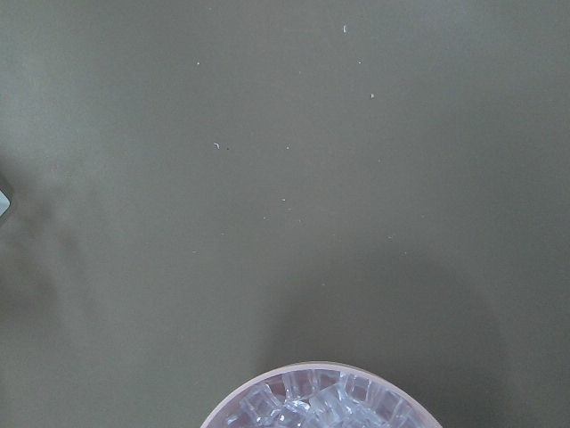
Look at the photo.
Prompt: distance the spot at pixel (559, 94) and the spot at pixel (214, 272)
[cm]
Response: roughly 34.9cm

Prompt: Along the viewing direction, how far away is the spot at pixel (44, 88) (cm)?
Response: Maybe 42.7cm.

Prompt: What's the distance from my viewpoint to the spot at pixel (362, 103) (cm)?
Response: Looks like 38.5cm.

Prompt: distance camera the spot at pixel (559, 94)
[cm]
Response: Looks like 36.4cm.

Prompt: Camera-to-spot at pixel (223, 318) range (cm)?
Response: 38.4cm or so.

